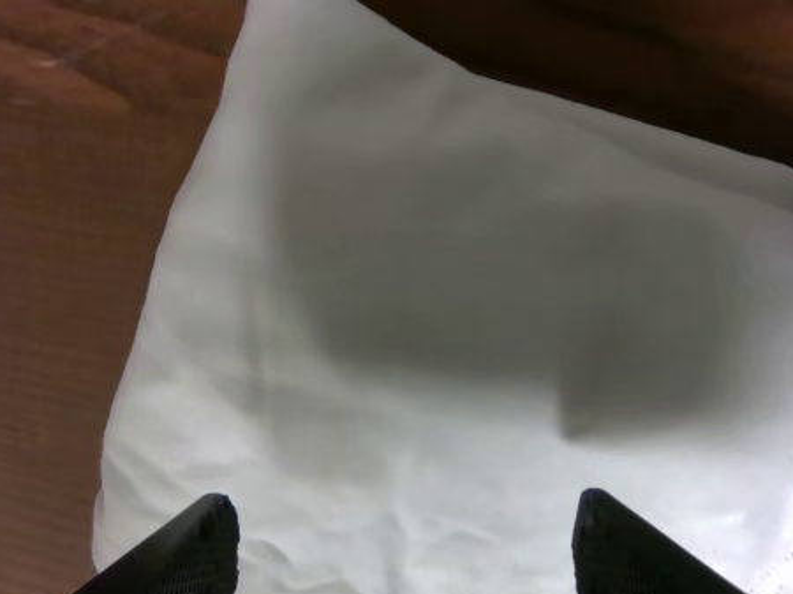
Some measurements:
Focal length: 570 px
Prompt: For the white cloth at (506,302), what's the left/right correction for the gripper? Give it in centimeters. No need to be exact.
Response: From here, 3 centimeters right.

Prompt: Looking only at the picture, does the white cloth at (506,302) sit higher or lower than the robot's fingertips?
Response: The white cloth at (506,302) is higher in the picture.

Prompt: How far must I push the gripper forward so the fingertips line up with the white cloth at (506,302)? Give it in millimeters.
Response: Around 55 millimeters forward.

